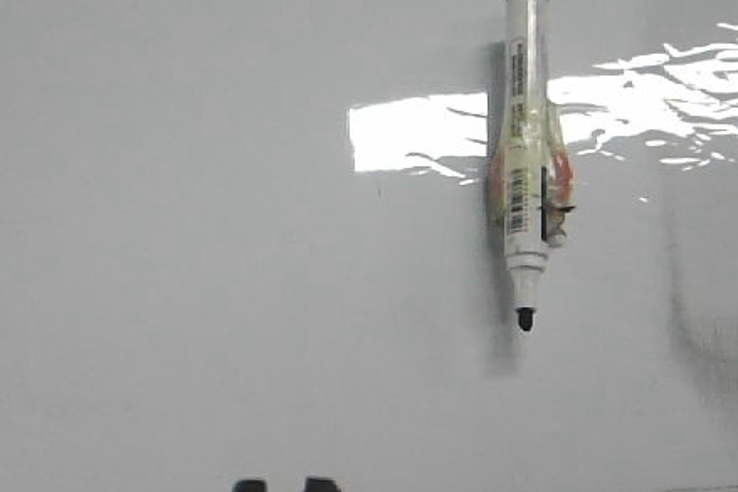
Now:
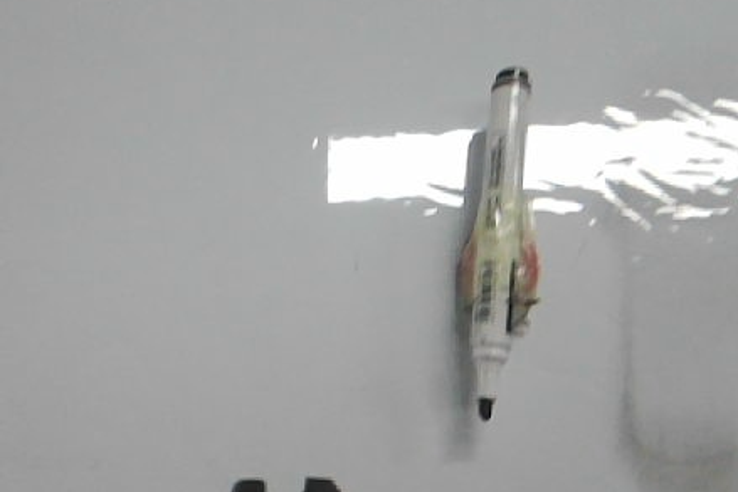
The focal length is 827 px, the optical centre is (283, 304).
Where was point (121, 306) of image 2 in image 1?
[146, 249]
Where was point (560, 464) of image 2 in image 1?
[610, 372]
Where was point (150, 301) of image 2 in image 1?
[175, 242]
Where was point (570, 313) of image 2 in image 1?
[608, 220]
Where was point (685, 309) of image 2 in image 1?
[729, 207]
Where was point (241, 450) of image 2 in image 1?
[276, 382]
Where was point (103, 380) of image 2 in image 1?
[132, 322]
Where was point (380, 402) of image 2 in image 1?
[416, 324]
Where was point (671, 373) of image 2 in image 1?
[721, 272]
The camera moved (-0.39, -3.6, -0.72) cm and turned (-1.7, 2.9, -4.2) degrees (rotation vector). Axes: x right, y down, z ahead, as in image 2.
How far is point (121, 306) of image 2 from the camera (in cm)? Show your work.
Same point in image 1: (146, 249)
Lens distortion: small
Without the rotation = (146, 249) rotated by (1.7, -2.9, 4.2) degrees = (108, 212)
Disparity in y = 212 - 306 = -94 px
Pixels from centre = 212 - 304 = -92 px
Depth = (focal length * move down - pixels from centre * move ahead) / disparity = (827 * (-3.6) - (-92) * (-0.72)) / (-94) = (-2977.2 - 66.24) / (-94) = -3043.44 / (-94) = 32.4 cm
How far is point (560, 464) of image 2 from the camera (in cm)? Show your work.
Same point in image 1: (610, 372)
Lens distortion: small
Without the rotation = (610, 372) rotated by (1.7, -2.9, 4.2) degrees = (557, 368)
Disparity in y = 368 - 464 = -96 px
Pixels from centre = 368 - 304 = 64 px
Depth = (focal length * move down - pixels from centre * move ahead) / disparity = (827 * (-3.6) - 64 * (-0.72)) / (-96) = (-2977.2 - (-46.08)) / (-96) = -2931.12 / (-96) = 30.5 cm
